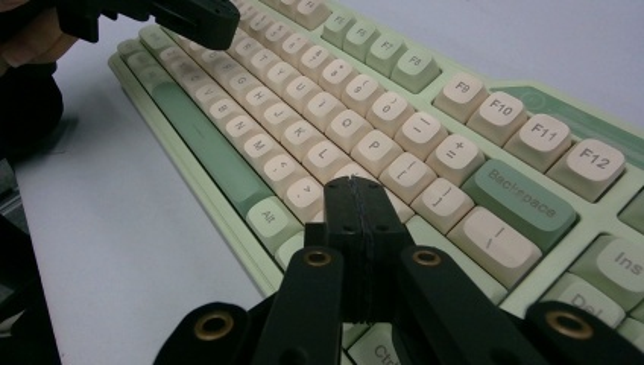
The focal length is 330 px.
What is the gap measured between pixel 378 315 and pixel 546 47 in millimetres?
206

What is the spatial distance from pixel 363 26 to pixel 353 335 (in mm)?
153

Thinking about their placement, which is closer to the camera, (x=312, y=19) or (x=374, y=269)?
(x=374, y=269)

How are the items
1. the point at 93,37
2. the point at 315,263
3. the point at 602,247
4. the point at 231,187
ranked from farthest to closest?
the point at 93,37 > the point at 231,187 > the point at 602,247 > the point at 315,263

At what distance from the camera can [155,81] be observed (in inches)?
8.27

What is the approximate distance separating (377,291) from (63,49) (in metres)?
0.233

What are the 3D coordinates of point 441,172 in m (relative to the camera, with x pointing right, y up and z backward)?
(0.049, 0.004, -0.134)

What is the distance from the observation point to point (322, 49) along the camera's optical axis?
0.182 meters

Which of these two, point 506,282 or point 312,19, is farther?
point 312,19

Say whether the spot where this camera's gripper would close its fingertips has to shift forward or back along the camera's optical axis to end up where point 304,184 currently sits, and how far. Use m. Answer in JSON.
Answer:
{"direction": "forward", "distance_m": 0.032}

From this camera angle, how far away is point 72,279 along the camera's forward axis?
177 millimetres

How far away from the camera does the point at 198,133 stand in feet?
0.581

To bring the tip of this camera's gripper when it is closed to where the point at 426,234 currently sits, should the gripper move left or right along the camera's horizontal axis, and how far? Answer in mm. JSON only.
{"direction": "right", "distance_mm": 30}

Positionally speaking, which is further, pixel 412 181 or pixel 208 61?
pixel 208 61

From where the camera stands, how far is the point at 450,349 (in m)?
0.046

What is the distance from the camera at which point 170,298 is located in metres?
0.160

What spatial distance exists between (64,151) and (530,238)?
287 millimetres

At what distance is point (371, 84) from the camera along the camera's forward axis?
16.1 centimetres

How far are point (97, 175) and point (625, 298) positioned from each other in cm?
26.8

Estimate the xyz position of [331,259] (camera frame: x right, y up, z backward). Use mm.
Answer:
(2, -16, -69)

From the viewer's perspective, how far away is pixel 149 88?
0.209 m

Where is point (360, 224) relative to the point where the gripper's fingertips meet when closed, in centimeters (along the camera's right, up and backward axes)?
(0.0, -0.3, 3.5)

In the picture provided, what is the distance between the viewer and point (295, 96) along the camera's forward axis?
0.174 metres

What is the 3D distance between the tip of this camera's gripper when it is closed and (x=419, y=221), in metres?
0.033

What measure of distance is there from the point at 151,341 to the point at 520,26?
0.906 feet

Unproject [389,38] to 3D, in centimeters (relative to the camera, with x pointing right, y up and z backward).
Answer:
(3.5, 7.4, -17.0)

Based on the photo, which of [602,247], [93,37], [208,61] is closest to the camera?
[602,247]
